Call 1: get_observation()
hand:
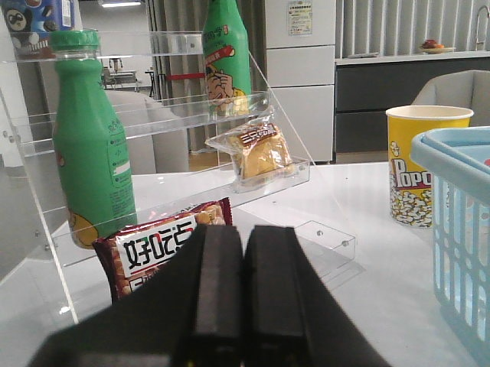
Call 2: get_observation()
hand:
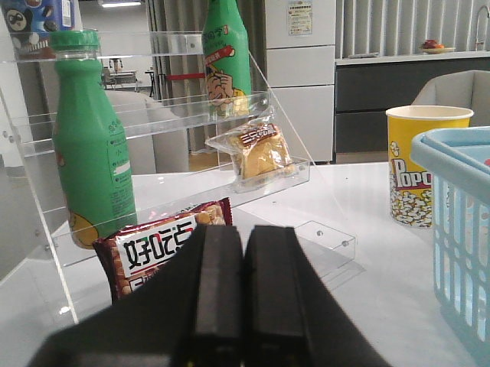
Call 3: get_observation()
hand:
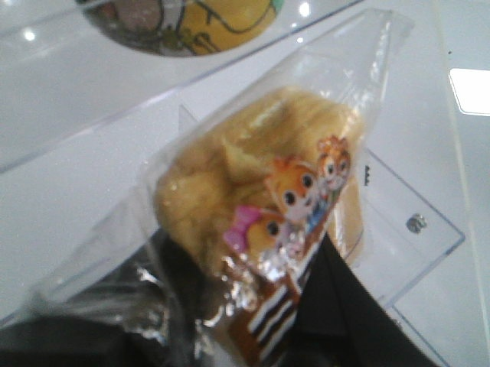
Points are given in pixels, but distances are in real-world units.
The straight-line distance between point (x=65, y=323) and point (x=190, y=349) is one inch.
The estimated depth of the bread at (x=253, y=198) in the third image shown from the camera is three inches.
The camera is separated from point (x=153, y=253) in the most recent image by three inches.
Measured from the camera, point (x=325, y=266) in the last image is four inches away.
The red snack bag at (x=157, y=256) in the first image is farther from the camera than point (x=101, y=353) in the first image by eleven inches.
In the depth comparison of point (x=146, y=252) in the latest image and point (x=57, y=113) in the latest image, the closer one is point (x=146, y=252) in the latest image.
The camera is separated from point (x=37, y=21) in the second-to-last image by seventeen inches.
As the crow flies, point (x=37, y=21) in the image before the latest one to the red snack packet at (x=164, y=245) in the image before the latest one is twelve inches.
